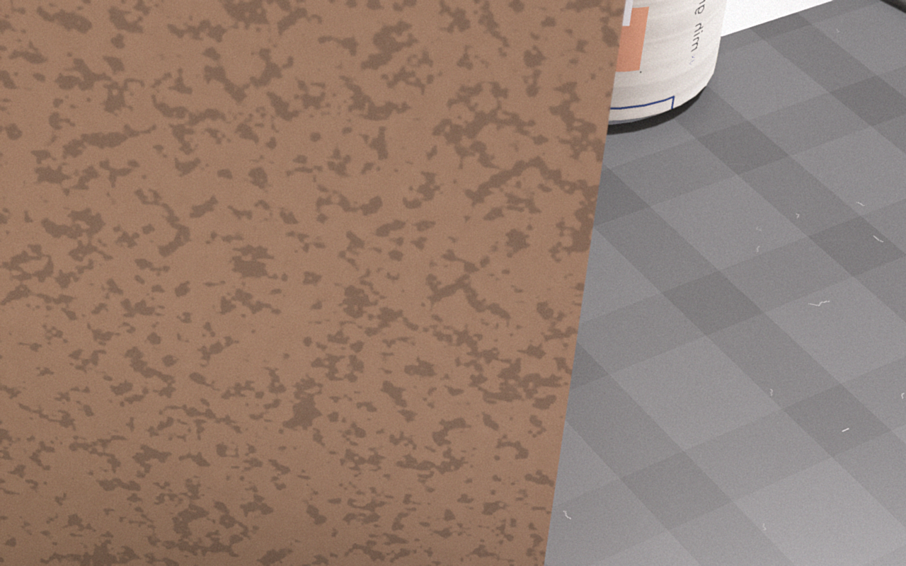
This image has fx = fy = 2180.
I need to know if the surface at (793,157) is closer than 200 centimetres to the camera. Yes.
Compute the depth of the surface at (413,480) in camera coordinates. 43.6 centimetres or so.
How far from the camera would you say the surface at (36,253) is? That's 40.4 centimetres.
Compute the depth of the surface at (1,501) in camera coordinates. About 44.8 centimetres.
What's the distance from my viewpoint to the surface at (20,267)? Roughly 40.7 centimetres.
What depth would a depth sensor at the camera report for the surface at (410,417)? 42.5 centimetres.
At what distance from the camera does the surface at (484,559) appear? Maybe 44.9 centimetres.
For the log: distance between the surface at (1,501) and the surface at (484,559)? Around 10.0 centimetres.
